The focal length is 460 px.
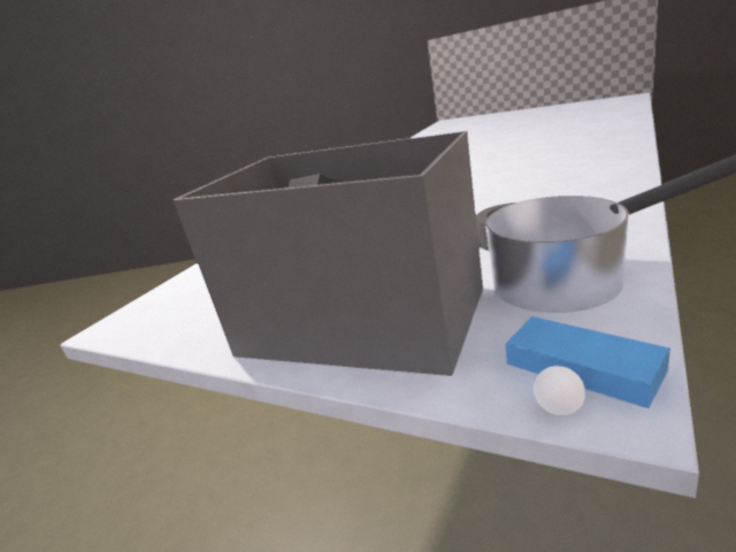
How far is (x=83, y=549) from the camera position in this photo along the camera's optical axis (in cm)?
134.8

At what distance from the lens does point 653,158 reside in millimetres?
1050

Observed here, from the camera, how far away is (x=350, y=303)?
0.504 meters

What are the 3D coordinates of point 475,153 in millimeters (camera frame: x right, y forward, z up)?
(335, 1443, 382)

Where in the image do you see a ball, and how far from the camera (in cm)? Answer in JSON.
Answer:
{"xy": [559, 390], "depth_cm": 39.8}

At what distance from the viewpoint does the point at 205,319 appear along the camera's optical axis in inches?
29.35

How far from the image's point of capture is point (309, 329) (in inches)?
21.48

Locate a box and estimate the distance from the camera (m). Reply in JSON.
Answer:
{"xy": [591, 359], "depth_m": 0.437}

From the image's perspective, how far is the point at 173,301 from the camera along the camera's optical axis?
2.745ft

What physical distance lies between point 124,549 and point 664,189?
1.571 m

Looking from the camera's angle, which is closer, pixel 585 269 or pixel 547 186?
pixel 585 269

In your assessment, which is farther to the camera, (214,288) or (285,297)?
(214,288)

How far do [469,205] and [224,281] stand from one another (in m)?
0.316

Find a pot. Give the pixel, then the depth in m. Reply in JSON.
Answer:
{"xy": [574, 261], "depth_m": 0.533}

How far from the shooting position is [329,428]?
1602 mm

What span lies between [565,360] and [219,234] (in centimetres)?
39.1

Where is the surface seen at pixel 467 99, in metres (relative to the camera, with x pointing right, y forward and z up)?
(0.457, 2.129, 0.811)

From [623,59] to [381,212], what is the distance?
1849 mm

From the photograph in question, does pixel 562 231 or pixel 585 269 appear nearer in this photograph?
pixel 585 269

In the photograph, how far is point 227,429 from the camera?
170.2cm
